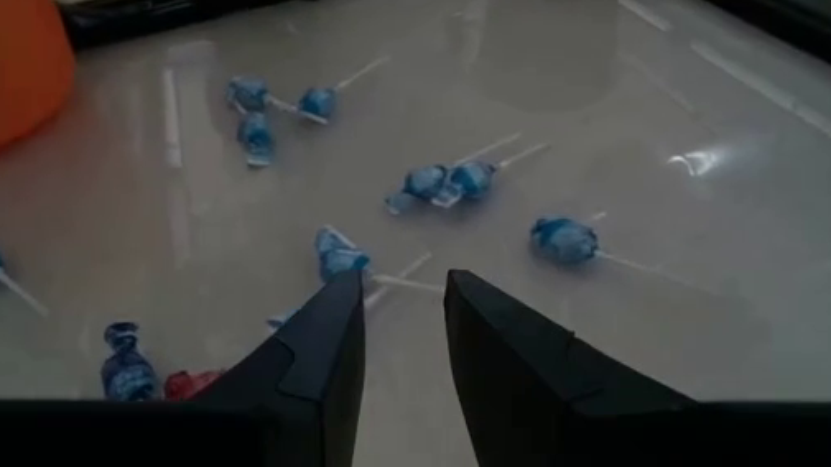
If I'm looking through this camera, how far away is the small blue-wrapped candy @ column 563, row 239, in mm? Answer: 247 mm.
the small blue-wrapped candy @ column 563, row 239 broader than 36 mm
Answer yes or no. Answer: No.
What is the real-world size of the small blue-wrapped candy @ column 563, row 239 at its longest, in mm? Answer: 29 mm.
